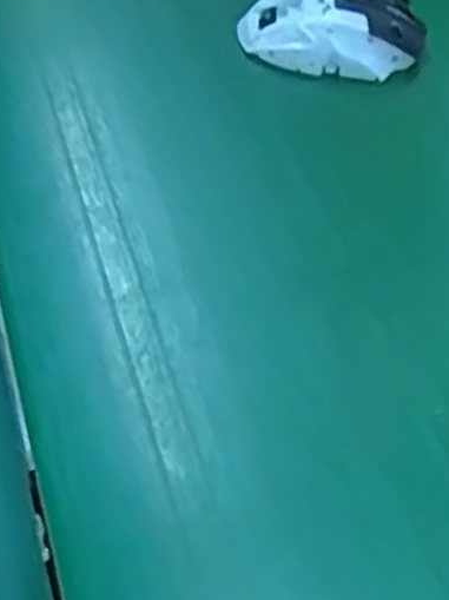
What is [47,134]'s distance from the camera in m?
0.515

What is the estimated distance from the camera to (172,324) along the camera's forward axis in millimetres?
443

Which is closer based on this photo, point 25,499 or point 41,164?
point 25,499

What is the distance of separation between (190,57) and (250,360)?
0.772 feet

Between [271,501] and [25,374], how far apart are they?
132 mm

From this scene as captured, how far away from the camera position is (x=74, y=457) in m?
0.405

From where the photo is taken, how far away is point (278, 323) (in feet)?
1.470

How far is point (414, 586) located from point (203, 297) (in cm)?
17.3

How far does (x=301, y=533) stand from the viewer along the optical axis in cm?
38.0

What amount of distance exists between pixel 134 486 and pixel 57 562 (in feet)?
0.145

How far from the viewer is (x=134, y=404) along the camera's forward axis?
16.30 inches

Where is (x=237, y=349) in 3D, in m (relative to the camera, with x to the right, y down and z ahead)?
(0.007, 0.024, 0.436)

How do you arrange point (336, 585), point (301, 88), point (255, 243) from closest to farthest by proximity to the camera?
point (336, 585) → point (255, 243) → point (301, 88)

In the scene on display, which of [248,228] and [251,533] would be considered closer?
[251,533]

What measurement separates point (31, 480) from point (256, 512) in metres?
0.099

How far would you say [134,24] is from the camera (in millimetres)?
594

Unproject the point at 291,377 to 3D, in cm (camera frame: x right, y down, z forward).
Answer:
(3.2, 3.7, 42.6)

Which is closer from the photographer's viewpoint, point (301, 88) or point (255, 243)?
point (255, 243)

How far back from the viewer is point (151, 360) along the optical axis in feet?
1.411

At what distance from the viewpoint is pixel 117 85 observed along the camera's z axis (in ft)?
1.824

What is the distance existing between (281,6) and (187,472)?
30.6 centimetres

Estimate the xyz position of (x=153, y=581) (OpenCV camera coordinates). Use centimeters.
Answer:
(-2.8, 11.5, 37.2)

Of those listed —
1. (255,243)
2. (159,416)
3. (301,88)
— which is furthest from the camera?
(301,88)
